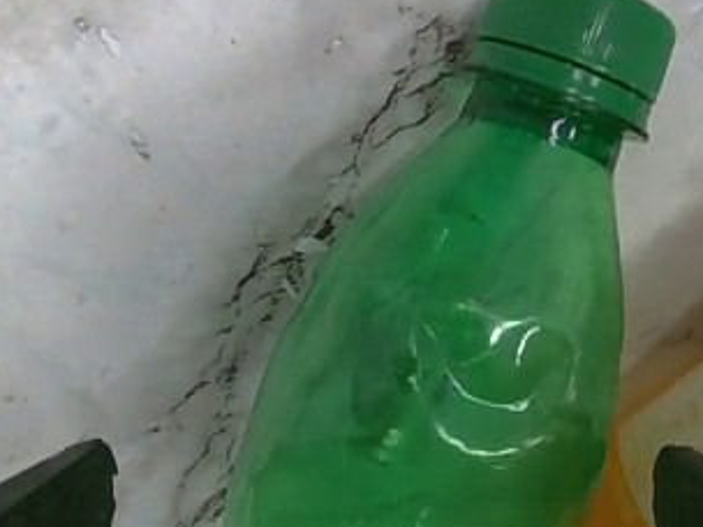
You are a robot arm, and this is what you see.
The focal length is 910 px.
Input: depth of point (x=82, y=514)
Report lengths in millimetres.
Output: 136 mm
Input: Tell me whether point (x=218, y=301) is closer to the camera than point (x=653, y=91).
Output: no
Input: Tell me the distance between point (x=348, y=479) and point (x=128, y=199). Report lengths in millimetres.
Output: 70 mm
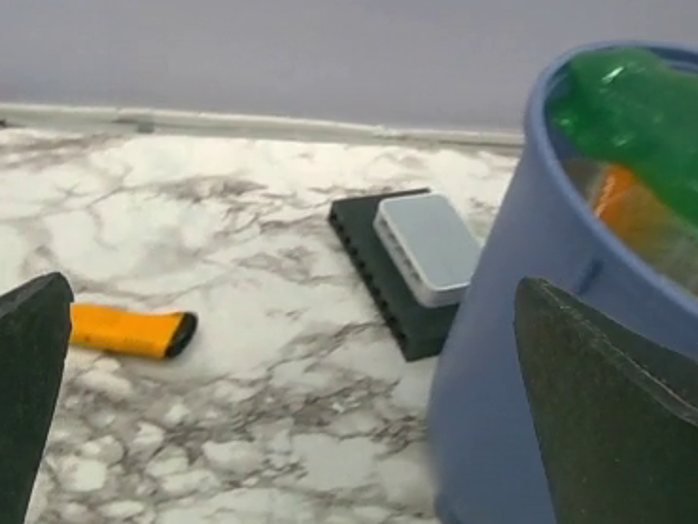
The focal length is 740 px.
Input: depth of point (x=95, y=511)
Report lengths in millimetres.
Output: 449 mm
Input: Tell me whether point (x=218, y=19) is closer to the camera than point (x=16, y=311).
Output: no
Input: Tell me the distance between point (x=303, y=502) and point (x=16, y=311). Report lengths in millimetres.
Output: 388 mm
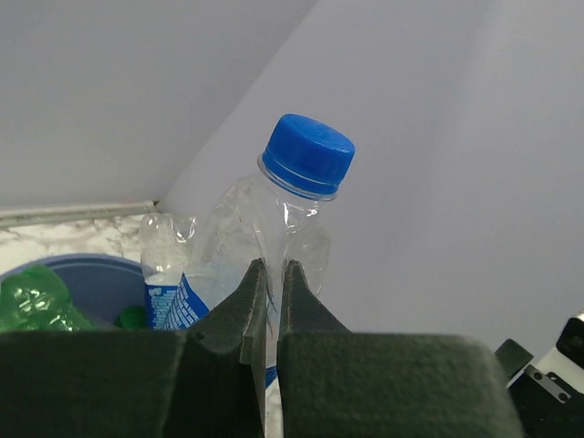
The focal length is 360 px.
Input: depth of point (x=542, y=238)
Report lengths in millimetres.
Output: 612 mm
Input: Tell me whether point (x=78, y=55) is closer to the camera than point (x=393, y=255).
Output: yes
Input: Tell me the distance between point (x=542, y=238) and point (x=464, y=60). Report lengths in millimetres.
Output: 340 mm
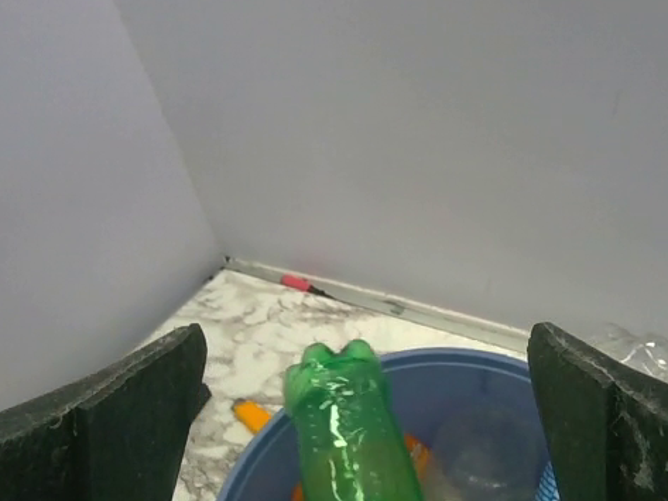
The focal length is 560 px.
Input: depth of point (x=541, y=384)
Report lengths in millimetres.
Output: 133 mm
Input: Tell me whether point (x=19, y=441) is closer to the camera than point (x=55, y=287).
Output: yes
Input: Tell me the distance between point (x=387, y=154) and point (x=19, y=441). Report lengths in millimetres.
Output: 643 mm
